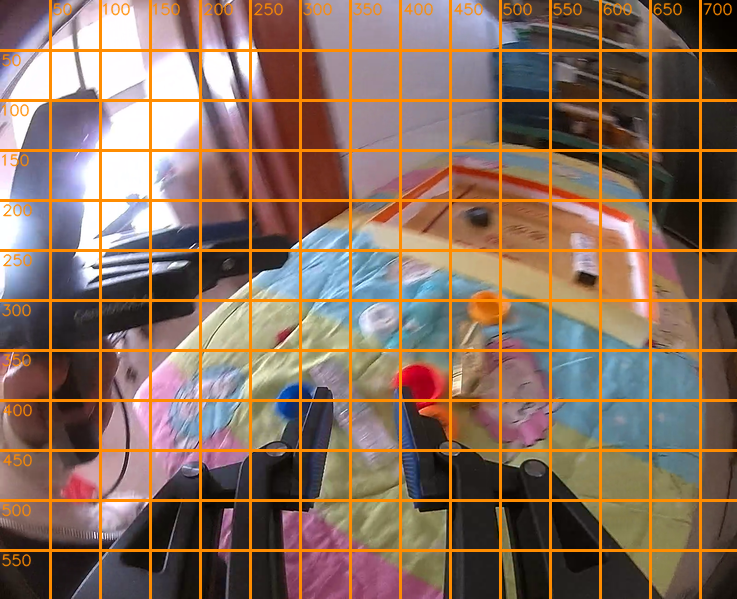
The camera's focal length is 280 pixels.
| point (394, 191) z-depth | 16 in |
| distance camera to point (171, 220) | 45 in |
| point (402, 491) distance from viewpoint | 6 in |
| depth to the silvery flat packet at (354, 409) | 7 in |
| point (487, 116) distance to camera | 30 in |
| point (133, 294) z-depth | 3 in |
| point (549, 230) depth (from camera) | 11 in |
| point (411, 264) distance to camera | 11 in |
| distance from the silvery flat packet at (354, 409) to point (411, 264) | 7 in |
